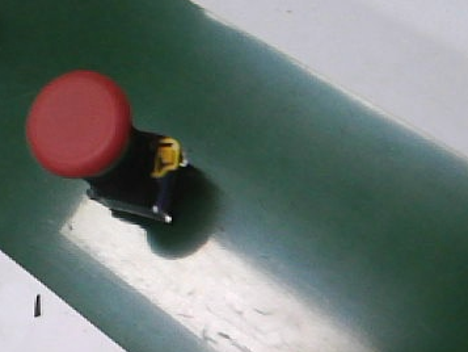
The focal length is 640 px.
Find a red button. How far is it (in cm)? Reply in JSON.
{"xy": [80, 114], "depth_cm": 22.2}
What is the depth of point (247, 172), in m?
0.281
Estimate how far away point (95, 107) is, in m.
0.221
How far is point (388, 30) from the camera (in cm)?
35.6
